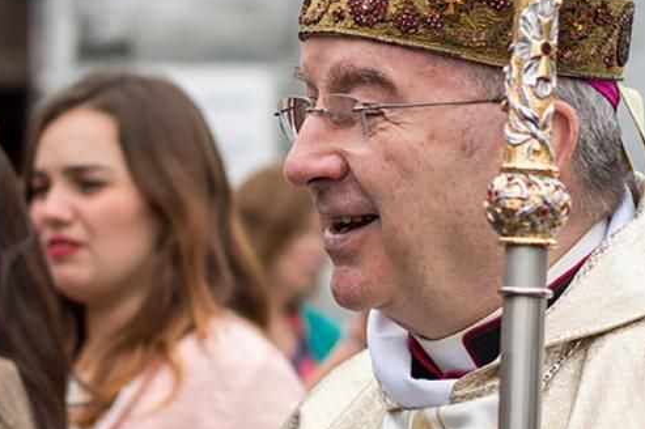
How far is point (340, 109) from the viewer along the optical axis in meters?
2.77

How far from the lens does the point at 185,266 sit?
461cm

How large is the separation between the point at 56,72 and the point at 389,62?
26.5 feet

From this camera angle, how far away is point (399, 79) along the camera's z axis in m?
2.74

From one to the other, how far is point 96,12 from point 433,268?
319 inches

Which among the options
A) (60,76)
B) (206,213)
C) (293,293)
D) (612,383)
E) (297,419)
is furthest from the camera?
(60,76)

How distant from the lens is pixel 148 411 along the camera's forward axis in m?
4.31

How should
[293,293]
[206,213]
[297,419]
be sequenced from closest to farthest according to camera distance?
[297,419], [206,213], [293,293]

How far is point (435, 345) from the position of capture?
9.30ft

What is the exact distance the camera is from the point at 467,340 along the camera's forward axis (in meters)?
2.79

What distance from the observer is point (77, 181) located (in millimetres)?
4645

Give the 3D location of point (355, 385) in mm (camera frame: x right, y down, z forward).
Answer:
(46, 243, 3166)

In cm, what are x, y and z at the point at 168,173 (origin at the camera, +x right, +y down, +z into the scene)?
(-32, -9, 463)

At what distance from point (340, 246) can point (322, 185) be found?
8 centimetres

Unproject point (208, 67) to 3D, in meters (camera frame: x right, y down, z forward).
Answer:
(-0.54, -0.70, 10.56)

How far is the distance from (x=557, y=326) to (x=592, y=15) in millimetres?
389

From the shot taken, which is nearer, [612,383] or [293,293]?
[612,383]

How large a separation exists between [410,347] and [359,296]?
0.65 feet

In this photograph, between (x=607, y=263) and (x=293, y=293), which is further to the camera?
(x=293, y=293)

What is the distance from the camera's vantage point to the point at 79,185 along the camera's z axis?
465 centimetres

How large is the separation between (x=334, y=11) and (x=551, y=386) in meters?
0.55

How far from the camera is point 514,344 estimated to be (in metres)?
2.11
